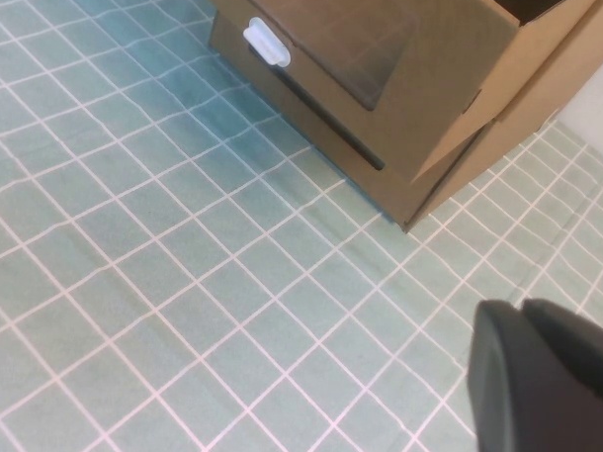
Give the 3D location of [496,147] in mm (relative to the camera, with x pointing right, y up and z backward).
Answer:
(183, 73, -567)

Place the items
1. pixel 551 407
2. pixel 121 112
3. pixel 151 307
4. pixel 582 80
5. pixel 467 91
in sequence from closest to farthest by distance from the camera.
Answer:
pixel 551 407 < pixel 467 91 < pixel 151 307 < pixel 121 112 < pixel 582 80

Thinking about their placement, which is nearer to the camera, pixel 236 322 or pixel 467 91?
pixel 467 91

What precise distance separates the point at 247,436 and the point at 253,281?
12.2 cm

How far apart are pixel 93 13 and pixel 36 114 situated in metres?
0.159

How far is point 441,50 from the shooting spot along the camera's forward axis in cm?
31.6

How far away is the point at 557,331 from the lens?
99 mm

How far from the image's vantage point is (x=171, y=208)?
0.487 metres

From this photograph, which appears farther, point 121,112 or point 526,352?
point 121,112

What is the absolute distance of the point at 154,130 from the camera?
53.3 cm

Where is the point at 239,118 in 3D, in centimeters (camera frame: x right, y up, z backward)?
(-6.0, 10.5, -58.0)

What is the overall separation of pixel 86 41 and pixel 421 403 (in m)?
0.447

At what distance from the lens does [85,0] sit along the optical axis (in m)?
0.610

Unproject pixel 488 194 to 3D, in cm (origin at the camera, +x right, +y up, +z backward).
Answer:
(19.7, 3.3, -63.7)

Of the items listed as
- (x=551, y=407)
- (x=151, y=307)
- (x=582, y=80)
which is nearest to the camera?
(x=551, y=407)

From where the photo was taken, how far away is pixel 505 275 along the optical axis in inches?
22.44

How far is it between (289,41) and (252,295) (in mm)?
190

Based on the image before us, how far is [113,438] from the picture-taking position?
1.201ft

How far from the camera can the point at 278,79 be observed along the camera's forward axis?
0.581 m

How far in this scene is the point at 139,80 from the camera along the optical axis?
565 millimetres

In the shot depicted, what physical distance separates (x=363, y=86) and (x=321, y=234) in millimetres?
173

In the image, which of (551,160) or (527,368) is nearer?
(527,368)

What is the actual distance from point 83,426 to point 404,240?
0.316 metres
